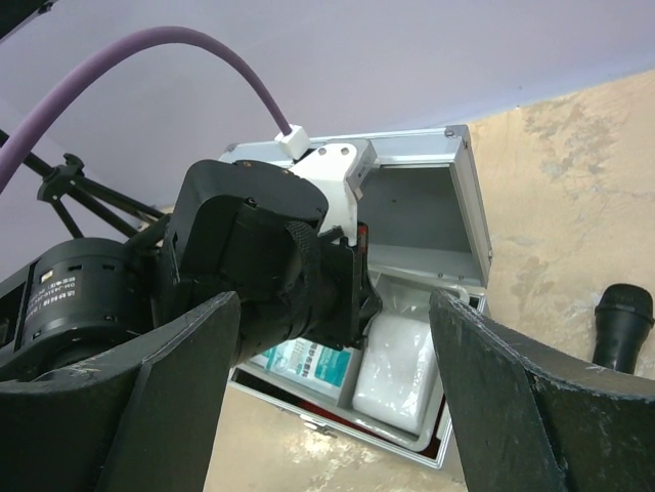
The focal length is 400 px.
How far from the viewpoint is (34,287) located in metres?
0.197

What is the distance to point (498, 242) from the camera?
0.532m

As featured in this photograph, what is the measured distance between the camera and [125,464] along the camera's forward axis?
71 millimetres

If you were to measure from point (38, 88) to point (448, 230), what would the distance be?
831mm

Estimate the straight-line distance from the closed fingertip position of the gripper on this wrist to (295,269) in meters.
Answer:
0.069

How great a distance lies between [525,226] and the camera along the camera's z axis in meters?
0.527

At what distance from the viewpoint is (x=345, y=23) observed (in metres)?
0.605

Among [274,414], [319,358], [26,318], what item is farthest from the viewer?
[274,414]

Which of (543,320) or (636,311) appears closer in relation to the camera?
(636,311)

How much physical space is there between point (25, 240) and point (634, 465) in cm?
98.0

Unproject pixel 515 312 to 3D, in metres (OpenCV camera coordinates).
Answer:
(0.212, 0.071, 0.473)

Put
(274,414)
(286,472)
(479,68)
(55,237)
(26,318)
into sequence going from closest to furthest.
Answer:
(26,318), (286,472), (274,414), (479,68), (55,237)

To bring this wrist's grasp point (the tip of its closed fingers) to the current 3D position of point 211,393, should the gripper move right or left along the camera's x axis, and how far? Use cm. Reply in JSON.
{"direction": "left", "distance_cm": 3.5}

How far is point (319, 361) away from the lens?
0.411 meters

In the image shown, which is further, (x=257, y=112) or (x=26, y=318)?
(x=257, y=112)

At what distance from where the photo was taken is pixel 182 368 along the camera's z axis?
0.316 feet

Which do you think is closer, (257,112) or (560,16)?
(560,16)

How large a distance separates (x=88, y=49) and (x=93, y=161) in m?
0.294

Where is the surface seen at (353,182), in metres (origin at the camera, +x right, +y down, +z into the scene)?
(0.012, -0.048, 0.279)

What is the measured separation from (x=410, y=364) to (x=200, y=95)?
63.0cm

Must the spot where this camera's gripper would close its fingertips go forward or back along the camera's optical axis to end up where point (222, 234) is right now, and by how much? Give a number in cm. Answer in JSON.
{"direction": "forward", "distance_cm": 4.1}

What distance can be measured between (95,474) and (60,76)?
0.895 m

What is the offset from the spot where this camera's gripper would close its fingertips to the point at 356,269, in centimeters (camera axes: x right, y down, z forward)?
(1.7, -0.6, 14.6)

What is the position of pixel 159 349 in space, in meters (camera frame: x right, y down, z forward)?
(-0.039, 0.022, 0.089)

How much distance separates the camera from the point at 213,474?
0.528 meters

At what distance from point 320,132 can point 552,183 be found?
421mm

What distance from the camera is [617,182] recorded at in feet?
1.651
